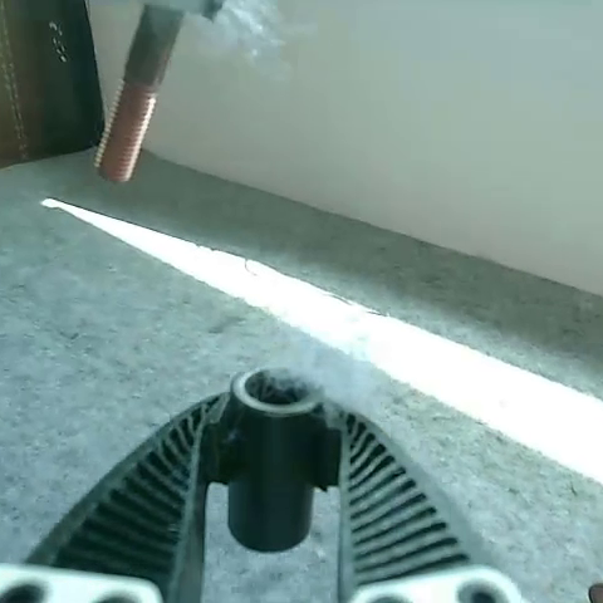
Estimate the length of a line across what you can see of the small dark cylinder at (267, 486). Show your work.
True size ≈ 3.9 cm
Endpoints: (264, 550), (274, 371)
Apparent size = sqrt((274 - 264)^2 + (550 - 371)^2) = 179 px
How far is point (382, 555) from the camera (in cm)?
8.2
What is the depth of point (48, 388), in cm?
33.1
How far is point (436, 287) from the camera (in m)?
0.45
